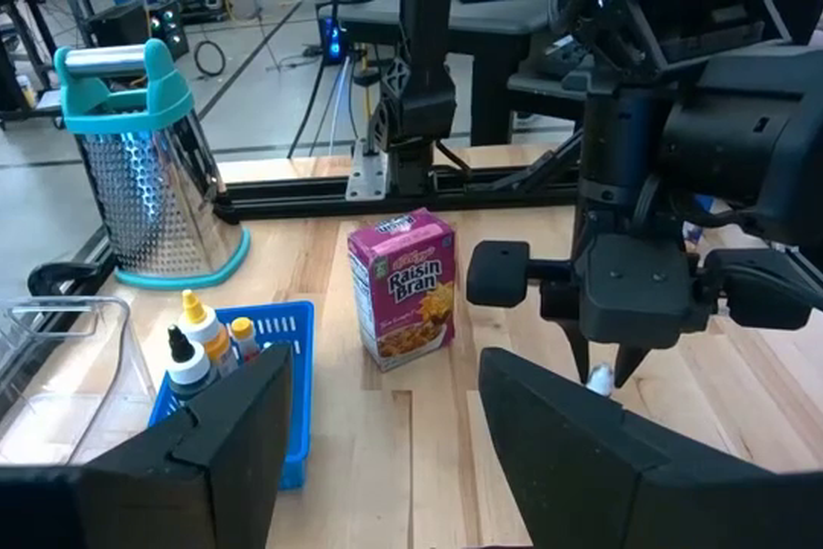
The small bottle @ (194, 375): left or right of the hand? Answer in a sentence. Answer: In the photo, the small bottle @ (194, 375) is found to the left of the gripper.
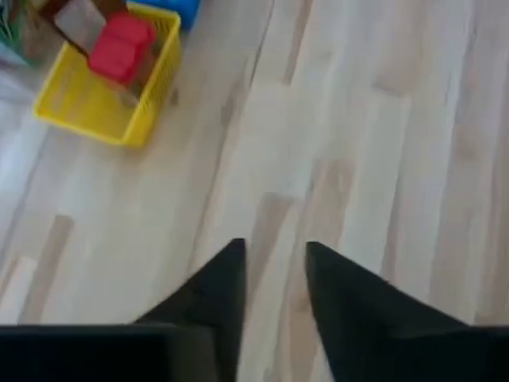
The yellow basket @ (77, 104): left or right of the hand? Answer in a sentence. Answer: In the photo, the yellow basket @ (77, 104) is found to the left of the gripper.
